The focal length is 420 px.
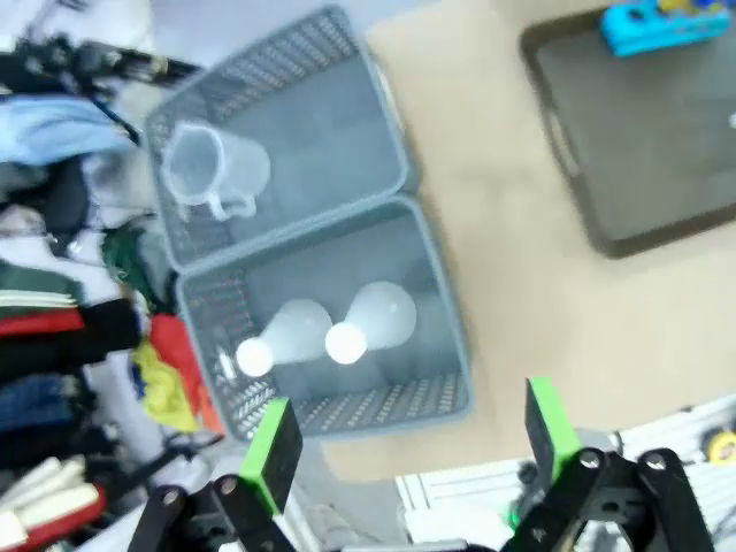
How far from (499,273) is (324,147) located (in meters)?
0.269

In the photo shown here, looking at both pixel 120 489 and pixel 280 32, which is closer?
pixel 280 32

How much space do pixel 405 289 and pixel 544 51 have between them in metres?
0.342

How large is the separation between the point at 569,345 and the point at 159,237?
1561 millimetres

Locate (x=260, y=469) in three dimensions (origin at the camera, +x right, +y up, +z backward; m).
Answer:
(-0.031, -0.052, -0.106)

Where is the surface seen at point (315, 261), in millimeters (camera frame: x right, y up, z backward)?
(-71, 27, -540)

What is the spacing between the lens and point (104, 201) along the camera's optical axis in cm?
186.6

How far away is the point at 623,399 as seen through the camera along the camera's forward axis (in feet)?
1.466

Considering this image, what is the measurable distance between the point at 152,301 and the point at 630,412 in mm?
1680

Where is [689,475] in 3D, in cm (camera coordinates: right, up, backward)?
(57.4, -34.7, -53.4)

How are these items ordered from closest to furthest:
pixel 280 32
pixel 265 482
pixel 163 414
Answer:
pixel 265 482, pixel 280 32, pixel 163 414

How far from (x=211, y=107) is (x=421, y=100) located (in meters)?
0.281

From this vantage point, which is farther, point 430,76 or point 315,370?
point 315,370

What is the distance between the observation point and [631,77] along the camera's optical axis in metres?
0.386

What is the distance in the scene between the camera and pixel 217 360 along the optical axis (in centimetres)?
49.9

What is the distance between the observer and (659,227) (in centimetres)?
40.5

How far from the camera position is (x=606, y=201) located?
1.387ft

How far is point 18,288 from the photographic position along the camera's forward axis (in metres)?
0.870

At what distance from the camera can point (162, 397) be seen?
147.3cm

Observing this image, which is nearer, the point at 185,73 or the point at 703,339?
the point at 703,339

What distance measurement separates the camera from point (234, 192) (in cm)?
48.9

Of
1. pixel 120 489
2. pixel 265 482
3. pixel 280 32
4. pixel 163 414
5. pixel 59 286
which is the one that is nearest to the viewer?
pixel 265 482

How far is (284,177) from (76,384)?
1138 mm
